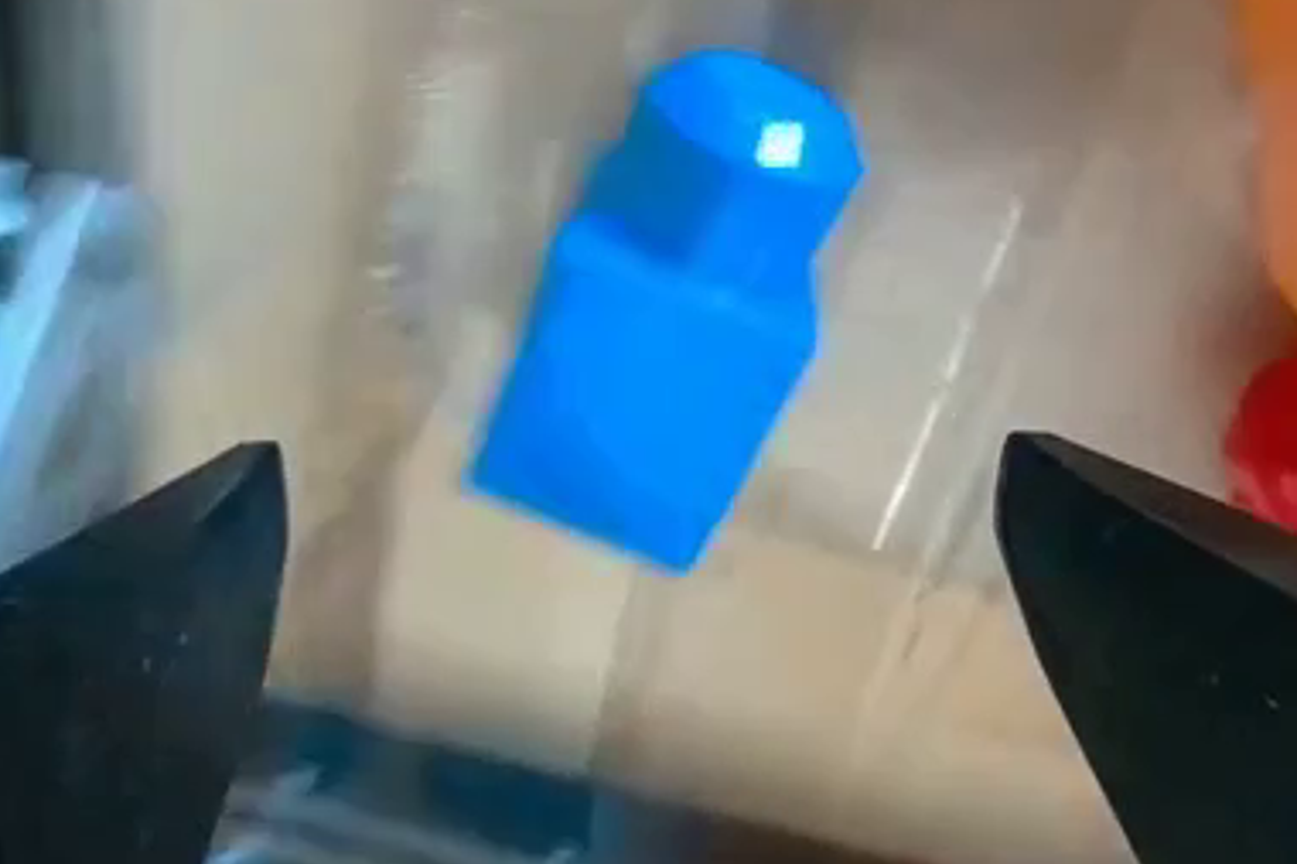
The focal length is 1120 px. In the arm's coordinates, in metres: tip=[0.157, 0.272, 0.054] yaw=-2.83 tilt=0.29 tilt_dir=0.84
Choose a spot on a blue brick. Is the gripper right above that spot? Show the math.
Blue brick: at (670, 353)
Spot straight below the gripper: (706, 382)
Gap right in the image ≈ -0.004 m
Gap up in the image ≈ 0.003 m
Image right, in the arm's axes = (cos(yaw), sin(yaw)) = (cos(-2.83), sin(-2.83)) = (-0.952, -0.307)
Image up, in the arm's axes = (-sin(yaw), cos(yaw)) = (0.307, -0.952)
Move = gap right × image right + gap up × image up = -0.004 × (-0.952, -0.307) + 0.003 × (0.307, -0.952) = (0.005, -0.002) m
Goal = tip + move = (0.157, 0.272) + (0.005, -0.002) = (0.162, 0.270) m
Length of the move = √(0.005² + (-0.002)²) = 0.005 m
Lined up (within 0.02 m)? 0.005 < 0.02, so yes
